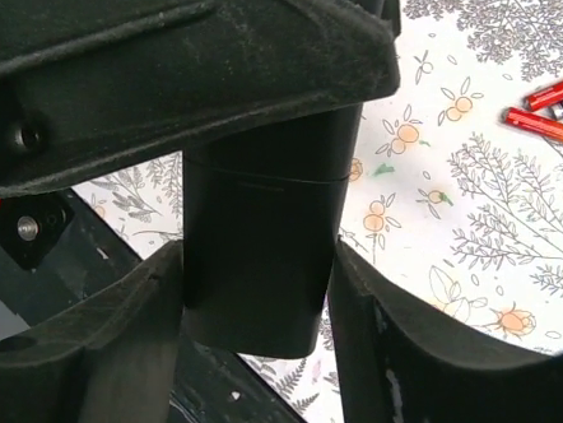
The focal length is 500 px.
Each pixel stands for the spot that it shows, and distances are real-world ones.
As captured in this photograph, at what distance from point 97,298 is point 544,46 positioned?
289 millimetres

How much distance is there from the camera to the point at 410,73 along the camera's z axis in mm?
309

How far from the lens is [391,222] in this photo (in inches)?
12.83

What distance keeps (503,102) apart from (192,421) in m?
0.32

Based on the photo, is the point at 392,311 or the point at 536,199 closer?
the point at 392,311

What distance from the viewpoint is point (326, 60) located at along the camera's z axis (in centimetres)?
8.9

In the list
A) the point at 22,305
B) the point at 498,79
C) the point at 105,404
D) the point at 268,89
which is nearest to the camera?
the point at 105,404

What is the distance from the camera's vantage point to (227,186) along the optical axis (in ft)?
0.39

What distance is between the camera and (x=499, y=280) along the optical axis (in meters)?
0.31

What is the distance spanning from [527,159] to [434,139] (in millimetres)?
54

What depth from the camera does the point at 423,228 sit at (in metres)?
0.32

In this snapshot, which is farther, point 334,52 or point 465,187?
point 465,187

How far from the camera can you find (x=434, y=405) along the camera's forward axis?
0.06 meters

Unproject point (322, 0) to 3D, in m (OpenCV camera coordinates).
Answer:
(0.007, -0.036, 0.083)

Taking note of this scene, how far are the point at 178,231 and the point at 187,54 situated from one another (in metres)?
0.29

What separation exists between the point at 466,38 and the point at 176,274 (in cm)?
25.0

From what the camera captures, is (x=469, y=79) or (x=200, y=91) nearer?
(x=200, y=91)

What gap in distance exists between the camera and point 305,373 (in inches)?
14.10

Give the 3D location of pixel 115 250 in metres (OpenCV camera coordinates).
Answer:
(-0.130, 0.030, 0.388)

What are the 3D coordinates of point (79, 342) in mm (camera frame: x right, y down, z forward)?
(-30, 20, 75)

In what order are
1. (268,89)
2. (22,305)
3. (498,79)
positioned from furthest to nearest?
1. (22,305)
2. (498,79)
3. (268,89)

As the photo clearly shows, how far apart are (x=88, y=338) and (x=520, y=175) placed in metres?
0.28

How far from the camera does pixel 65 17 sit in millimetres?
86
